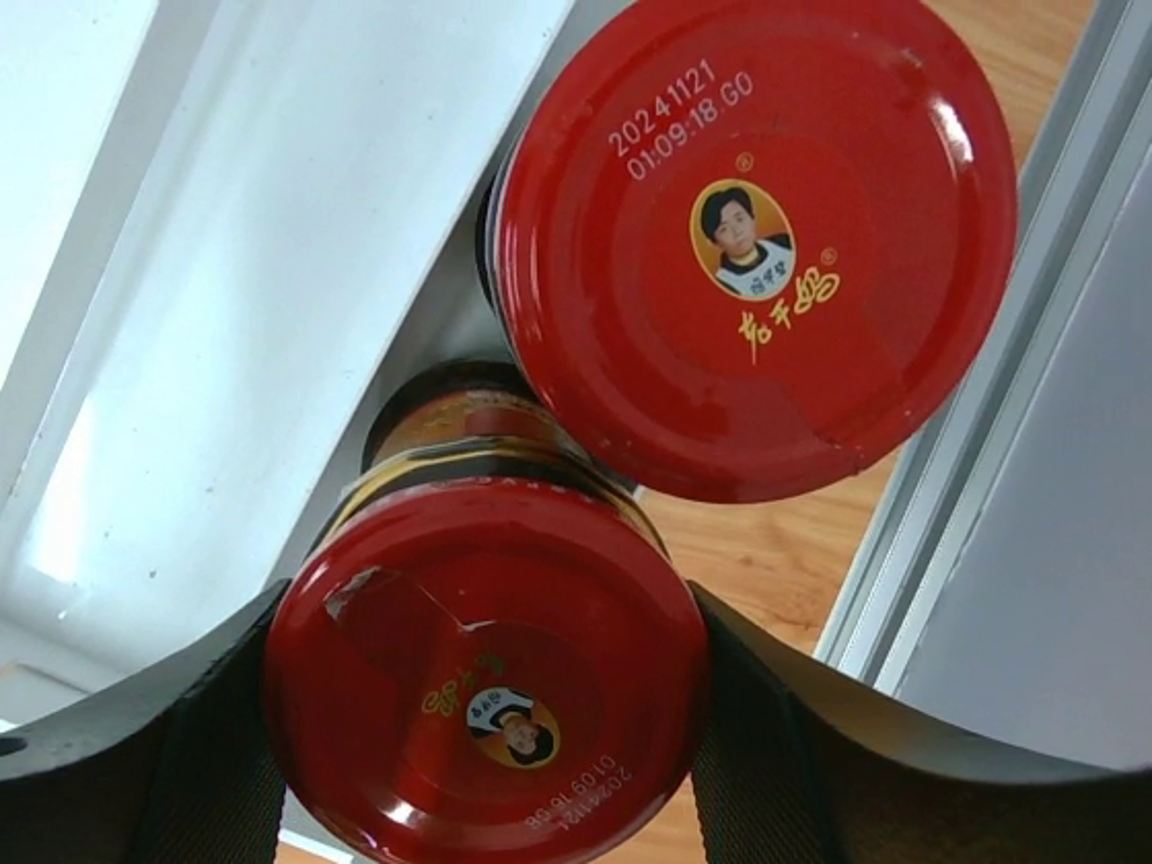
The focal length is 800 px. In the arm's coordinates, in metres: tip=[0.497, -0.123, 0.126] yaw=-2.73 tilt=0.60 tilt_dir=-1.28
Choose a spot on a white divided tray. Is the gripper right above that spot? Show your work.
White divided tray: at (163, 231)
Going straight down, the gripper lands at: (493, 598)
Offset right in the picture ≈ -0.083 m
Offset up in the picture ≈ 0.070 m
Picture right, in the arm's axes = (cos(yaw), sin(yaw)) = (cos(-2.73), sin(-2.73)) = (-0.916, -0.400)
Picture up, in the arm's axes = (-sin(yaw), cos(yaw)) = (0.400, -0.916)
Move = offset right × picture right + offset up × picture up = -0.083 × (-0.916, -0.400) + 0.070 × (0.400, -0.916) = (0.104, -0.031) m
Target = tip + move = (0.497, -0.123) + (0.104, -0.031) = (0.601, -0.154) m
Distance to move = √(0.104² + (-0.031)²) = 0.109 m
Lined up (within 0.02 m)? 0.109 ≥ 0.02, so no
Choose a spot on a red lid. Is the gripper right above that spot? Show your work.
Red lid: at (735, 354)
Going straight down, the gripper lands at: (493, 598)
Offset right in the picture ≈ 0.029 m
Offset up in the picture ≈ 0.049 m
Picture right, in the arm's axes = (cos(yaw), sin(yaw)) = (cos(-2.73), sin(-2.73)) = (-0.916, -0.400)
Picture up, in the arm's axes = (-sin(yaw), cos(yaw)) = (0.400, -0.916)
Move = offset right × picture right + offset up × picture up = 0.029 × (-0.916, -0.400) + 0.049 × (0.400, -0.916) = (-0.007, -0.056) m
Target = tip + move = (0.497, -0.123) + (-0.007, -0.056) = (0.490, -0.179) m
Distance to move = √((-0.007)² + (-0.056)²) = 0.056 m
Lined up (within 0.02 m)? 0.056 ≥ 0.02, so no
